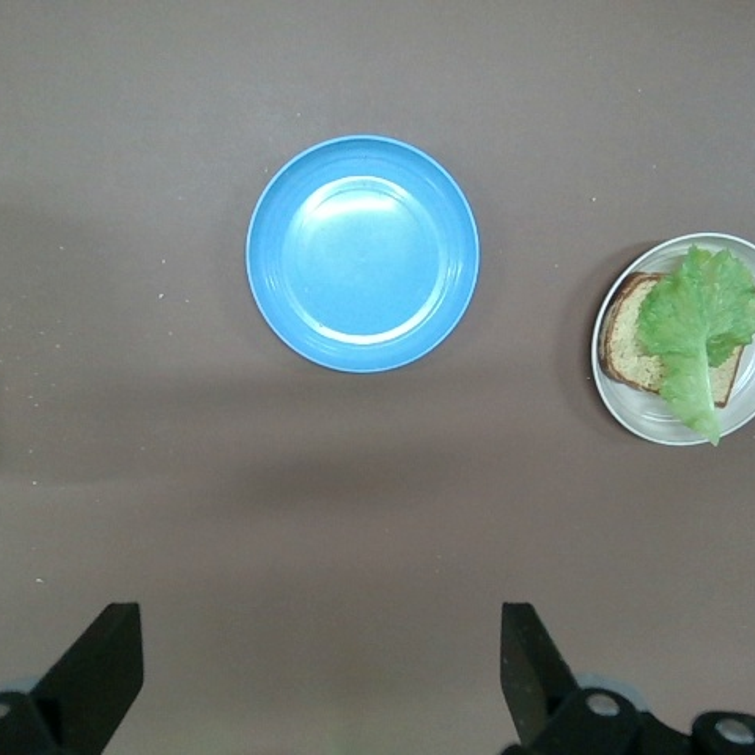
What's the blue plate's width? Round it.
20 centimeters
